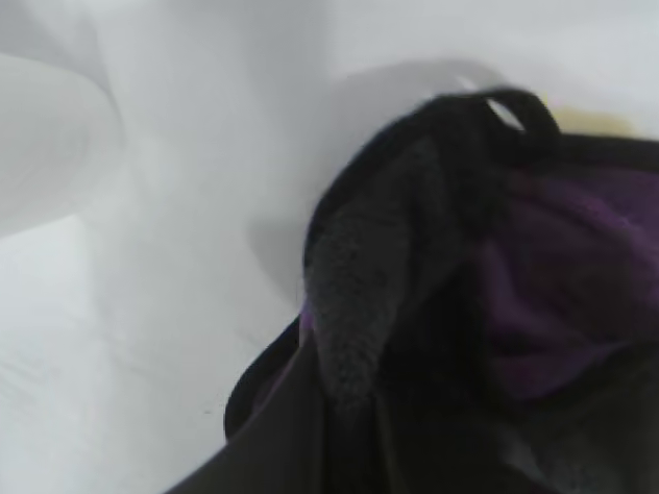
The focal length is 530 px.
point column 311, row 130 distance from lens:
15.6 centimetres
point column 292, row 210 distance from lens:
16.2 centimetres
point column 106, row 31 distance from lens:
17.1 centimetres
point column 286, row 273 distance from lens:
16.7 centimetres
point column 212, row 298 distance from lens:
17.7 centimetres
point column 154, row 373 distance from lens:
19.1 centimetres
